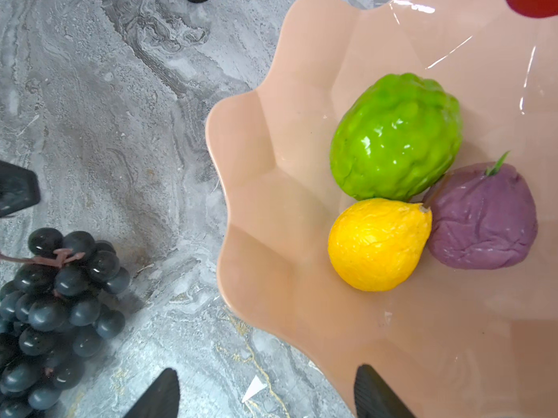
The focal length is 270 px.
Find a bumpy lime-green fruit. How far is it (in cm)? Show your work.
Pixel: (396, 135)
Opposite edges: (353, 104), (438, 178)
Size in the image = √((438 - 353)² + (178 - 104)²) = 113 px
Physical size ≈ 6.2 cm
Depth = focal length × physical size / size in the image = 270 × 6.2 / 113 = 14.8 cm
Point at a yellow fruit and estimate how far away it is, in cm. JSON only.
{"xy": [376, 243], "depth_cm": 14.1}
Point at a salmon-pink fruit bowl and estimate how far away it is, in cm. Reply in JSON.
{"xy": [273, 202], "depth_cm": 18.0}
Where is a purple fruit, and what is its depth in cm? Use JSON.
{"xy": [484, 218], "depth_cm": 13.4}
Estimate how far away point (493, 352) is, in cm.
13.9
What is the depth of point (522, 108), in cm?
17.1
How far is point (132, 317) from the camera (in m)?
0.211
